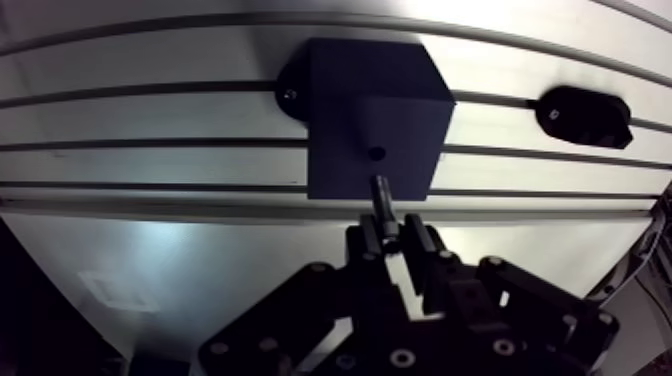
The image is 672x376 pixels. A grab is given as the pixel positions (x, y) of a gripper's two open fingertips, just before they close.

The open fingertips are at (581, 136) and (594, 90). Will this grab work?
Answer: Yes

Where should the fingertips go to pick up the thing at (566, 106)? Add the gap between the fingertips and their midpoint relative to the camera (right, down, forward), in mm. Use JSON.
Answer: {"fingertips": [[599, 148], [622, 80]], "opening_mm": 73, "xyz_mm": [246, -64, 254]}

